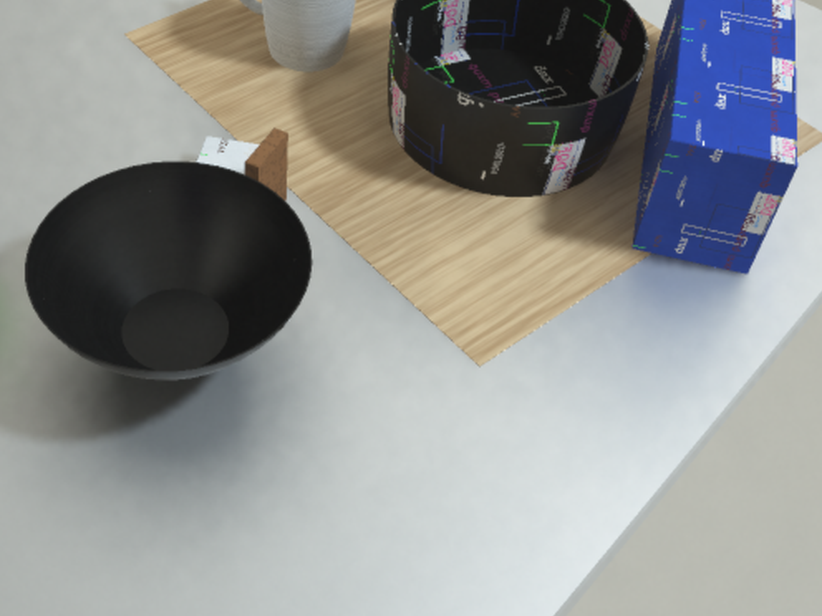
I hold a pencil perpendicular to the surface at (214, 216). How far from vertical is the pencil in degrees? 54°
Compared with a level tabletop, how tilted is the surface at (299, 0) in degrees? 89°
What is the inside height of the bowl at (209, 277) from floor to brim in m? 0.071 m
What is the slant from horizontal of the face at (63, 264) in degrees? 55°
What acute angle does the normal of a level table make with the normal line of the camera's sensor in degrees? 41°
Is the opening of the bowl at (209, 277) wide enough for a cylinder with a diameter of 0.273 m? No
